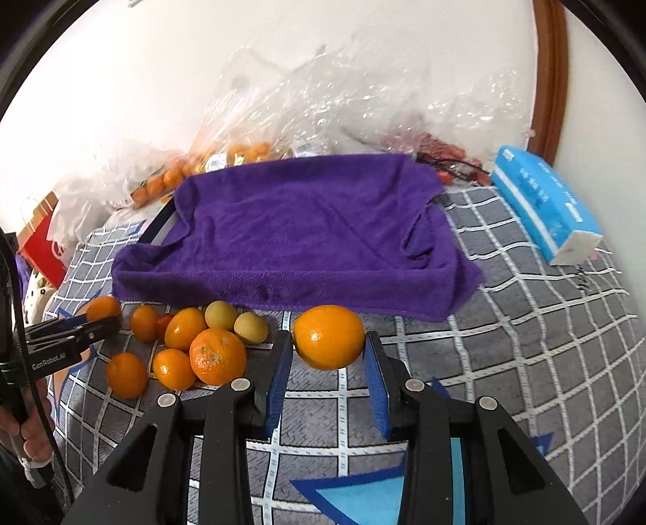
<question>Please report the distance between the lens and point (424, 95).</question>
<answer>0.338 m</answer>
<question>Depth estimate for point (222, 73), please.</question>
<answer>0.266 m</answer>
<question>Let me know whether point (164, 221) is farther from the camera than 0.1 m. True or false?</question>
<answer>True</answer>
